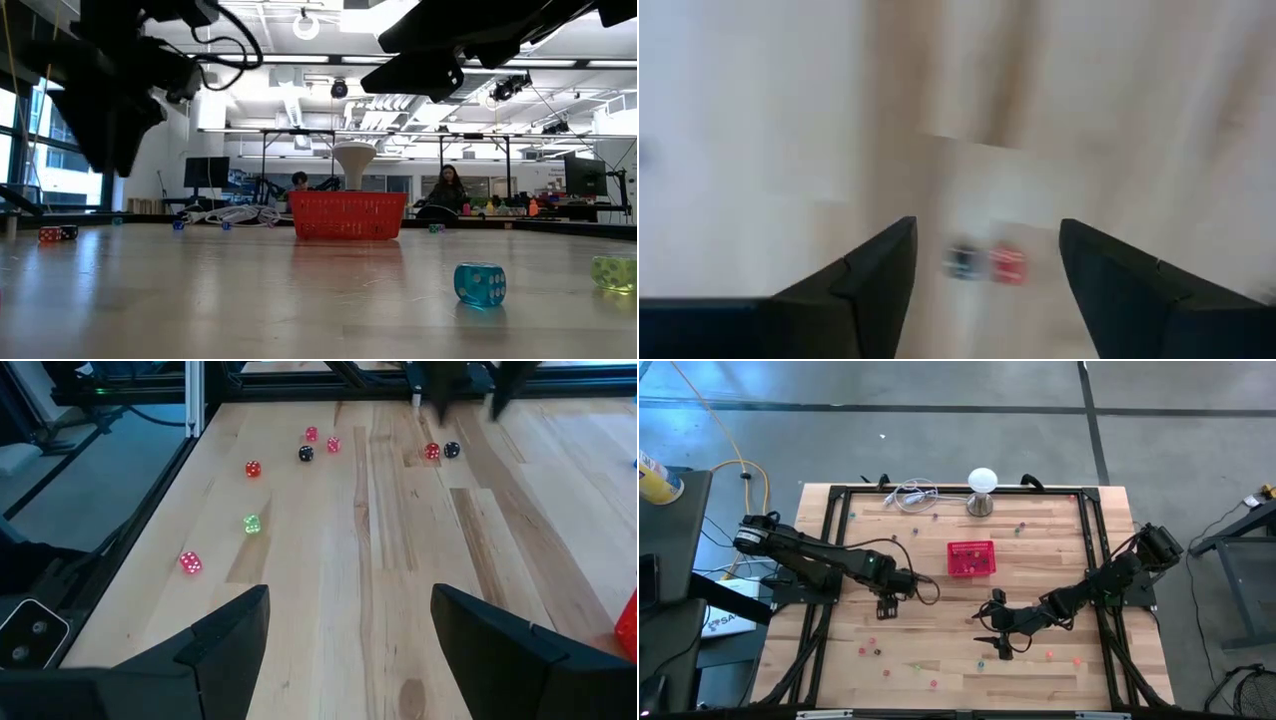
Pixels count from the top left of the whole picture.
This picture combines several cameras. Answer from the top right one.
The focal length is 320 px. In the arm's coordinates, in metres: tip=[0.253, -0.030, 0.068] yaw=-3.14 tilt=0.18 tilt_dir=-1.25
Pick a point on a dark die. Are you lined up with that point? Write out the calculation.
Dark die: at (962, 261)
Where the gripper would land: (986, 197)
Offset right in the picture ≈ -0.013 m
Offset up in the picture ≈ -0.039 m
Picture right, in the arm's axes = (cos(yaw), sin(yaw)) = (cos(-3.14), sin(-3.14)) = (-1.000, -0.002)
Picture up, in the arm's axes = (-sin(yaw), cos(yaw)) = (0.002, -1.000)
Move = offset right * picture right + offset up * picture up = -0.013 * (-1.000, -0.002) + (-0.039) * (0.002, -1.000) = (0.013, 0.039) m
Goal = tip + move = (0.253, -0.030) + (0.013, 0.039) = (0.266, 0.009) m
Distance to move = sqrt(0.013^2 + 0.039^2) = 0.041 m
Lined up (within 0.02 m)? 0.041 >= 0.02, so no
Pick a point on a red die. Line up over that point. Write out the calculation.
Red die: at (1007, 266)
Where the gripper would land: (986, 197)
Offset right in the picture ≈ 0.013 m
Offset up in the picture ≈ -0.042 m
Picture right, in the arm's axes = (cos(yaw), sin(yaw)) = (cos(-3.14), sin(-3.14)) = (-1.000, -0.002)
Picture up, in the arm's axes = (-sin(yaw), cos(yaw)) = (0.002, -1.000)
Move = offset right * picture right + offset up * picture up = 0.013 * (-1.000, -0.002) + (-0.042) * (0.002, -1.000) = (-0.013, 0.042) m
Goal = tip + move = (0.253, -0.030) + (-0.013, 0.042) = (0.240, 0.012) m
Distance to move = sqrt((-0.013)^2 + 0.042^2) = 0.044 m
Already lined up (within 0.02 m)? 0.044 >= 0.02, so no
